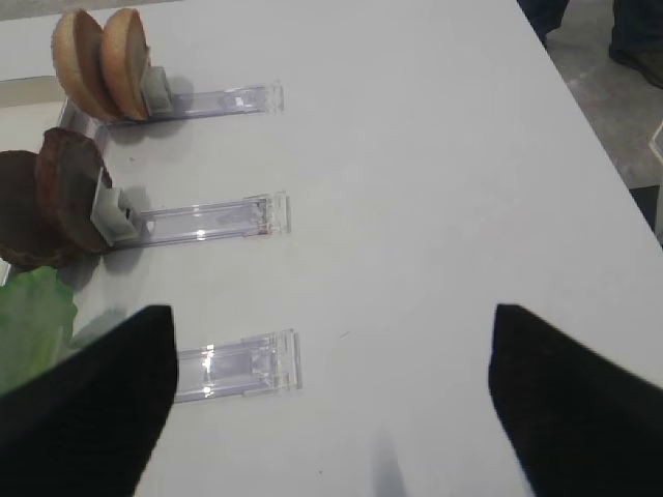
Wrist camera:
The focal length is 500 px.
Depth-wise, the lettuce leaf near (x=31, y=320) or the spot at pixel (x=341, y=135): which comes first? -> The lettuce leaf near (x=31, y=320)
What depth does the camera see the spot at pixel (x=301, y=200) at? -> ~41.7 cm
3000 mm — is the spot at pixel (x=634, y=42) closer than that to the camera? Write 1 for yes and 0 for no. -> 1
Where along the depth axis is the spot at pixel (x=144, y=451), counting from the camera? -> ~10.5 cm
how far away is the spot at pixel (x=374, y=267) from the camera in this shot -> ~37.3 cm
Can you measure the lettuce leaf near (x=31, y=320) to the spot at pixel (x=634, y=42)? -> ~178.3 cm
